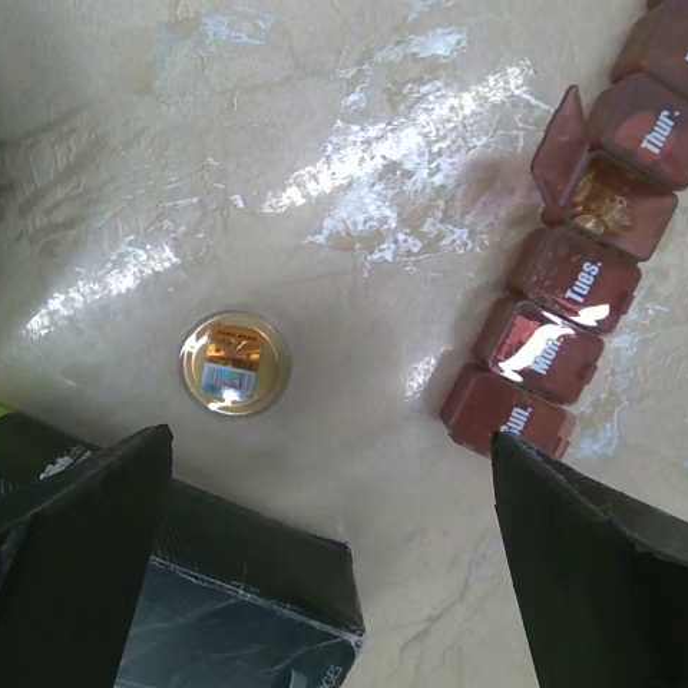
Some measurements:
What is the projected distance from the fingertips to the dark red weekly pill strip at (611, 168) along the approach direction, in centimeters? 9.5 centimeters forward.
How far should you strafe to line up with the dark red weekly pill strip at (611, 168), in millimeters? 96 millimeters right.
